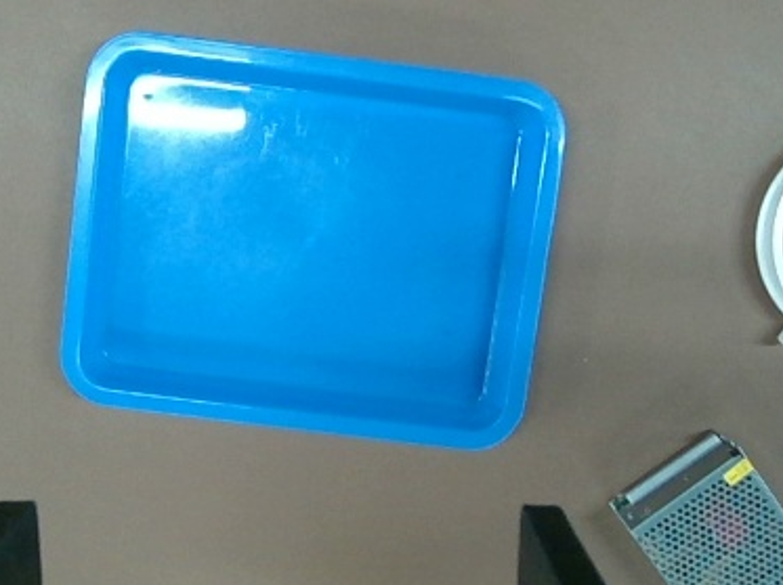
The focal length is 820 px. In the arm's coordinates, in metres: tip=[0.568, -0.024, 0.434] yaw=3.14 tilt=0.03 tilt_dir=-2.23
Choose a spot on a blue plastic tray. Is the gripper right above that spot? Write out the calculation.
Blue plastic tray: at (311, 233)
Where the gripper would land: (305, 289)
Gap right in the image ~ 0.005 m
Gap up in the image ~ 0.041 m
Image right, in the arm's axes = (cos(yaw), sin(yaw)) = (cos(3.14), sin(3.14)) = (-1.000, 0.002)
Image up, in the arm's axes = (-sin(yaw), cos(yaw)) = (-0.002, -1.000)
Move = gap right * image right + gap up * image up = 0.005 * (-1.000, 0.002) + 0.041 * (-0.002, -1.000) = (-0.005, -0.041) m
New position = tip + move = (0.568, -0.024) + (-0.005, -0.041) = (0.563, -0.065) m
Distance to move = sqrt((-0.005)**2 + (-0.041)**2) = 0.041 m
Lined up (within 0.02 m)? 0.041 >= 0.02, so no
